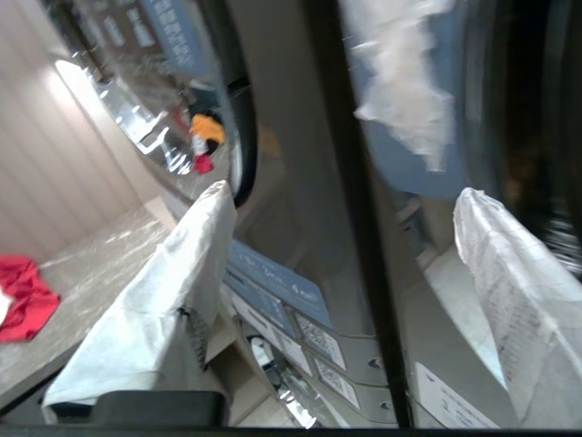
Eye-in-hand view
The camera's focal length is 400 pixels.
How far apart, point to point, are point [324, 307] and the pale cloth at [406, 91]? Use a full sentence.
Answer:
Measured in 3D, the distance from point [324, 307] to the pale cloth at [406, 91] is 391 mm.
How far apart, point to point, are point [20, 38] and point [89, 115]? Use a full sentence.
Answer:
Measured in 3D, the distance from point [20, 38] to point [89, 115] is 280 mm.
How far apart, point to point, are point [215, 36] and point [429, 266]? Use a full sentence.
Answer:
Measured in 3D, the distance from point [215, 36] to point [429, 266] is 247 mm.
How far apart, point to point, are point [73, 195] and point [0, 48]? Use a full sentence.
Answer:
Measured in 3D, the distance from point [73, 195] to point [0, 48] is 499 mm.
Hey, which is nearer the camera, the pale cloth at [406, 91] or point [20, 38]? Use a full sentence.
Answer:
The pale cloth at [406, 91] and point [20, 38] differ in depth, and the closer of them is the pale cloth at [406, 91].
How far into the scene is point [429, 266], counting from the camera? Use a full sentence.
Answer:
Point [429, 266] is at a depth of 280 mm.
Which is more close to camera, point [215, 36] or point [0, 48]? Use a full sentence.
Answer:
From the camera's viewpoint, the closer of point [215, 36] and point [0, 48] is point [215, 36].
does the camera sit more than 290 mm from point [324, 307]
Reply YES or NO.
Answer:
YES.
